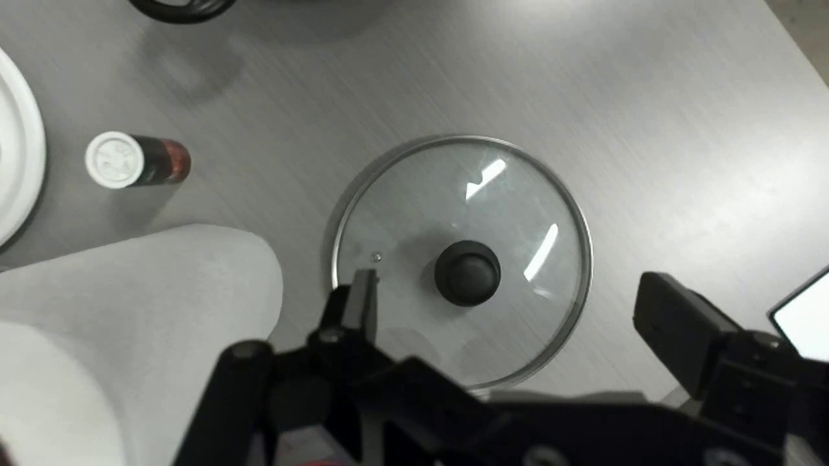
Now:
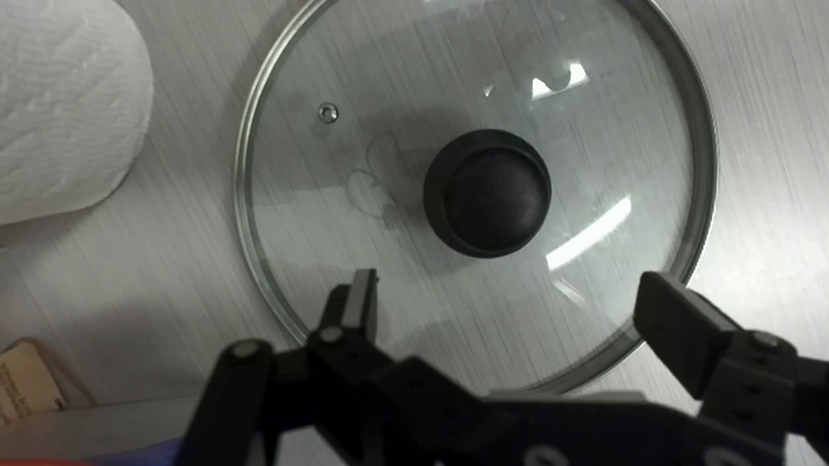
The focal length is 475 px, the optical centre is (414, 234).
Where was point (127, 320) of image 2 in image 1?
hidden
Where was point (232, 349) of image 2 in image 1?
on the gripper
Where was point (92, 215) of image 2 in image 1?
hidden
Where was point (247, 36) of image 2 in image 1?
[324, 231]
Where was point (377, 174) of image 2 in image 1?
[411, 279]
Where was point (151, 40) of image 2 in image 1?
[276, 248]
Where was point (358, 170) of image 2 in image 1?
[401, 280]
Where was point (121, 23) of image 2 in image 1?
[264, 248]
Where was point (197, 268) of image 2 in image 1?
hidden
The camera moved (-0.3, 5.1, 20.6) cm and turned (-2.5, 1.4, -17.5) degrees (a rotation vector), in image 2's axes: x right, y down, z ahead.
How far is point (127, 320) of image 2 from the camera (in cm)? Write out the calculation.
In image 1: hidden, so can't triangulate
Depth by eye ≈ 26.5 cm
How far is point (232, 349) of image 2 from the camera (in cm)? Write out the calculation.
In image 1: it moves with the camera, so can't triangulate
Depth by eye ≈ 10.7 cm
